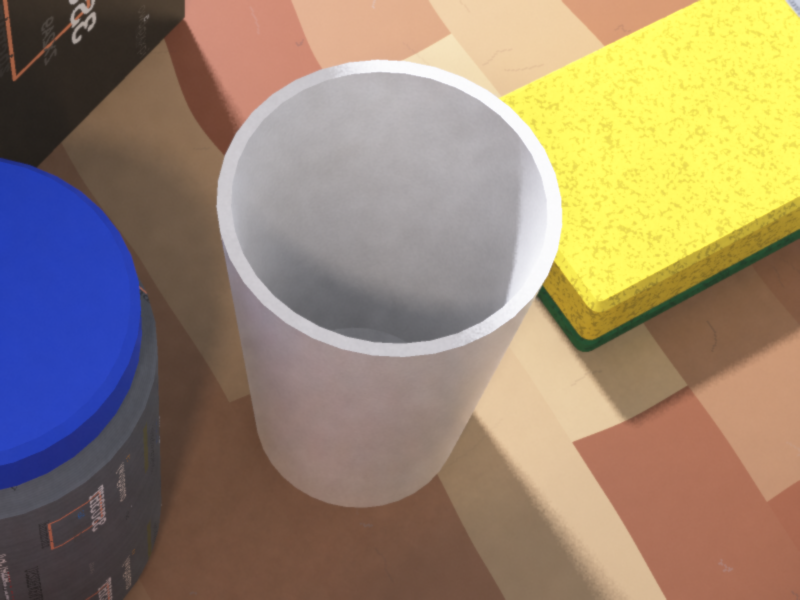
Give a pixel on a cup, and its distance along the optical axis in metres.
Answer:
(379, 257), 0.526 metres

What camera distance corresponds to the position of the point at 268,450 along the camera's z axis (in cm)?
52.9

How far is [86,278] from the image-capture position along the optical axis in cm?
43.5

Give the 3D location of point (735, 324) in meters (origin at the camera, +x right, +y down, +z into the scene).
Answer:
(0.087, 0.006, 0.566)

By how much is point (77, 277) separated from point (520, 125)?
10.1 cm

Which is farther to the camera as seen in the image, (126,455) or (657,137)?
(657,137)

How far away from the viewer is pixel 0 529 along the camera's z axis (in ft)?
1.426

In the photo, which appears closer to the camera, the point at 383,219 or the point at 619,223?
the point at 383,219

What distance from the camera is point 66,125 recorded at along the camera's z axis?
0.570m

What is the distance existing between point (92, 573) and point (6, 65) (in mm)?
126

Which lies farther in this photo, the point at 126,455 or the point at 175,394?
the point at 175,394

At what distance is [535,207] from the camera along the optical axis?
18.36 inches

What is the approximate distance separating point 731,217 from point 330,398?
13.8 centimetres

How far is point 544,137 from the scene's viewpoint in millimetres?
559

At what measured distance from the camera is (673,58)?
0.574 m

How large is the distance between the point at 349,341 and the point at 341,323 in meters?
0.110

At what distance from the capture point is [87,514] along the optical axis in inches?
17.70

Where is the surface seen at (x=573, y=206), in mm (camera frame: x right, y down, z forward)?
(44, -24, 550)
